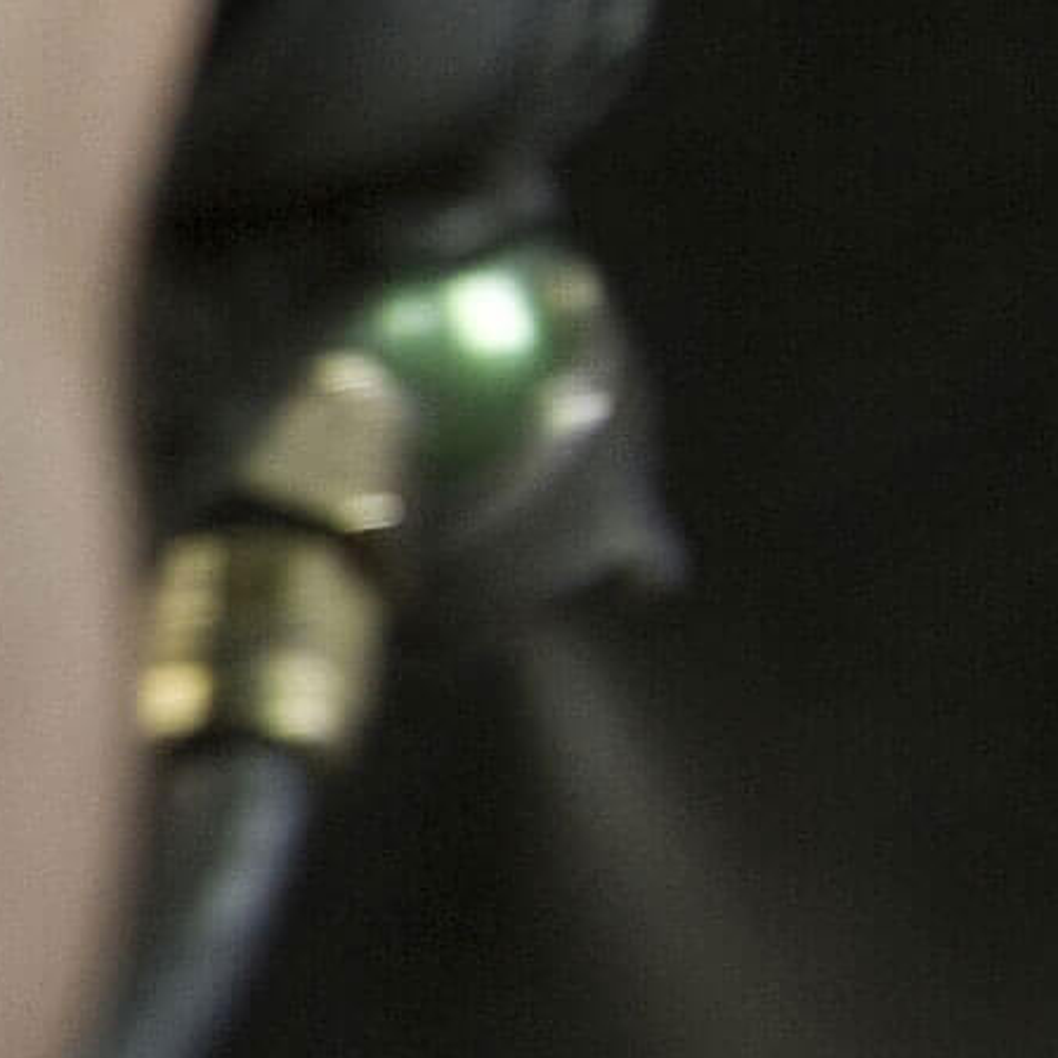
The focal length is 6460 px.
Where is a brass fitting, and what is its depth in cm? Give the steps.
Pixel: (286, 577)
Edges: (201, 735), (376, 364)
Size in pixels = √((376 - 201)² + (735 - 364)²) = 410 px
Real size ≈ 4.2 cm
Distance = focal length × real size / size in pixels = 6460 × 4.2 / 410 = 66.2 cm
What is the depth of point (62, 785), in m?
0.408
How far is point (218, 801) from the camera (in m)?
0.659
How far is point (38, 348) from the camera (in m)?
0.409
